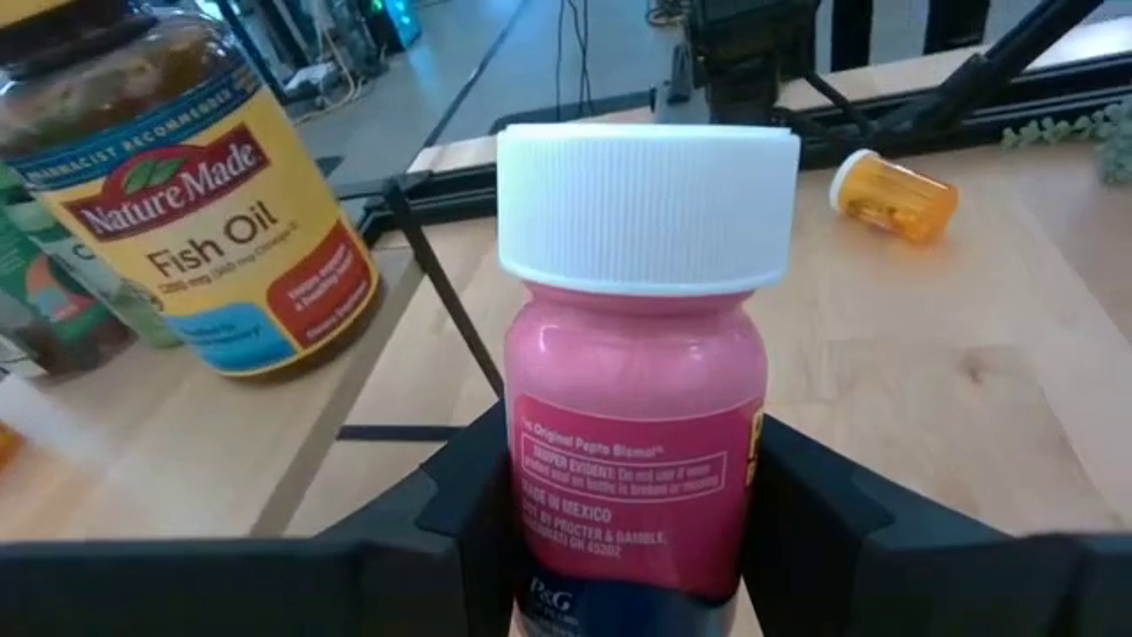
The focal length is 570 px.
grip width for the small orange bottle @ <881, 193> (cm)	3.9
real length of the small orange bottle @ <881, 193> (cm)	7.5
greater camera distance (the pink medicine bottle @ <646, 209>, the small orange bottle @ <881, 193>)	small orange bottle
